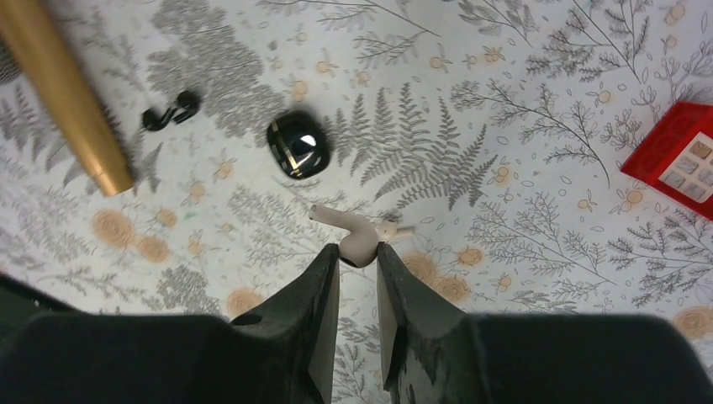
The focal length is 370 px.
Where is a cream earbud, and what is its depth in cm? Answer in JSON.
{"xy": [357, 238], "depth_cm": 14.1}
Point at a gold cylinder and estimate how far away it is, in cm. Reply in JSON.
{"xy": [63, 93], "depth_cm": 27.4}
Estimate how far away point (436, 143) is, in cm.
30.2
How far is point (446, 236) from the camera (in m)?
0.332
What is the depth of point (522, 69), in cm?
27.8
